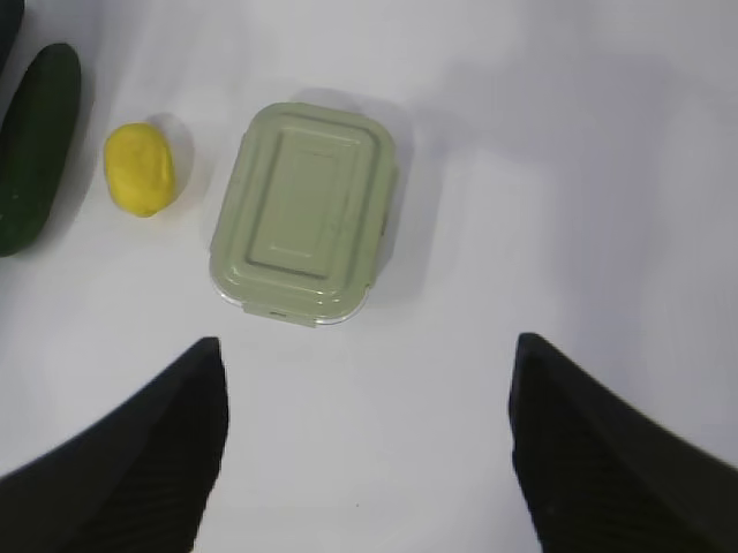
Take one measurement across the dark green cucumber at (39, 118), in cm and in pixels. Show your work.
Physical size: about 16.8 cm
Endpoints: (4, 256), (59, 44)
Size in the image = sqrt((59 - 4)^2 + (256 - 44)^2) = 219 px
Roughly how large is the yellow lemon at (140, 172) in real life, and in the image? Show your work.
Physical size: about 6.6 cm
Endpoints: (140, 123), (140, 216)
Size in the image = 216 - 123 = 93 px
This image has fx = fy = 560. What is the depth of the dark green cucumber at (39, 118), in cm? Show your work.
Depth = focal length * physical size / size in the image = 560 * 16.8 / 219 = 43.0 cm
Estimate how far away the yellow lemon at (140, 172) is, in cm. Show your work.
Depth = focal length * physical size / size in the image = 560 * 6.6 / 93 = 39.7 cm
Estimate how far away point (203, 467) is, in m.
0.10
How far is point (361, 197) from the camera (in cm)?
36.5
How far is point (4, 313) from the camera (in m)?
0.41
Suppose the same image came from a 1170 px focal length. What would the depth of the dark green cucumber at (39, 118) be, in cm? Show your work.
Depth = focal length * physical size / size in the image = 1170 * 16.8 / 219 = 89.8 cm
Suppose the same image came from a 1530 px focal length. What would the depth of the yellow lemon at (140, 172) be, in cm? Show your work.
Depth = focal length * physical size / size in the image = 1530 * 6.6 / 93 = 108.6 cm
